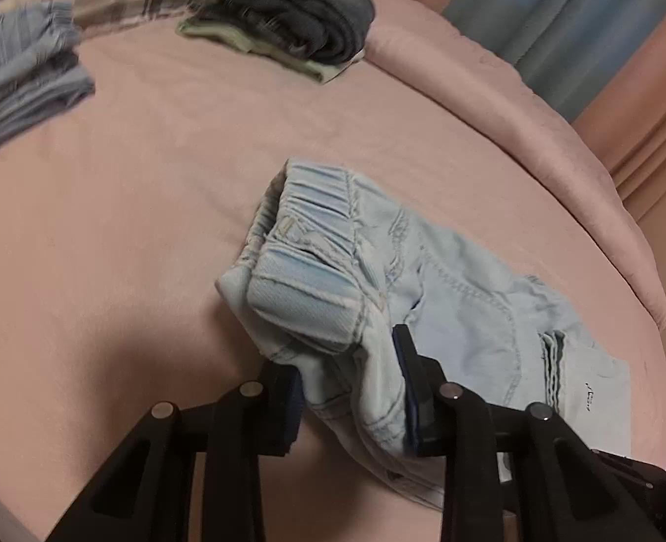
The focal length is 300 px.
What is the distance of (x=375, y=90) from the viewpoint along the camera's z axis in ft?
1.22

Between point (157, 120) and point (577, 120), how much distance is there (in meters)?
1.60

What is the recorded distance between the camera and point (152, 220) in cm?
14.7

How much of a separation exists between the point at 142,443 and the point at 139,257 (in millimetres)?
104

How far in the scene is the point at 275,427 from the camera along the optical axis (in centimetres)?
7.2

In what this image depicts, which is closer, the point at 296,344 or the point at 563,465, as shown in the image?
the point at 563,465

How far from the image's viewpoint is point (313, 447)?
4.75 inches

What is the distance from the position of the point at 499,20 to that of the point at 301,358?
4.694 feet

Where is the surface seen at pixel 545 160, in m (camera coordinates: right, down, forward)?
(0.404, -0.210, 0.446)

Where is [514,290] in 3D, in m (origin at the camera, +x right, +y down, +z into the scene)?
(0.146, 0.017, 0.213)

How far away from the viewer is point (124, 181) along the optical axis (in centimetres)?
15.0

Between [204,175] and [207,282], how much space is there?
7.7 centimetres

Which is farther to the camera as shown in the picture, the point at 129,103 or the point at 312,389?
the point at 129,103

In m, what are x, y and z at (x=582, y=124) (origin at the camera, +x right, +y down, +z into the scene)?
(1.175, -0.692, 0.943)

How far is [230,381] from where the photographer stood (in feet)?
0.41

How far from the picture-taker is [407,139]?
32.3 centimetres

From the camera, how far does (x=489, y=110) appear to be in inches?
16.95

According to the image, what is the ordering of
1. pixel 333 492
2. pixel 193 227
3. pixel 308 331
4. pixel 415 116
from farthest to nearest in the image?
pixel 415 116 → pixel 193 227 → pixel 333 492 → pixel 308 331

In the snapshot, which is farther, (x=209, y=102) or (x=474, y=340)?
(x=209, y=102)

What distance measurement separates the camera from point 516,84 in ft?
2.44

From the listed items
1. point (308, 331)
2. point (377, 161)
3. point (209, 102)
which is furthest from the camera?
point (377, 161)

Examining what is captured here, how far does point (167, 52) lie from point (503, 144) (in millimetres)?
561

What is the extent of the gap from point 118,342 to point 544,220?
1.748ft
